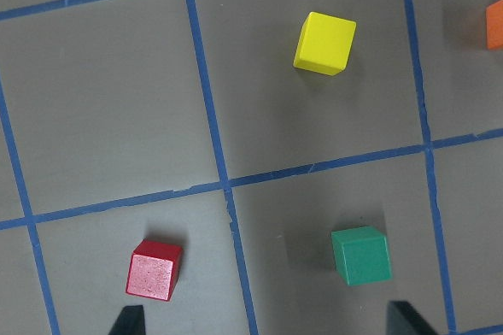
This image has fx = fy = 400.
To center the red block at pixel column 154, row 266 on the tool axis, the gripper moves 3.8 inches to the left and 3.0 inches down.
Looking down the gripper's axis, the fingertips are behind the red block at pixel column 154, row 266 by 10.1 inches.
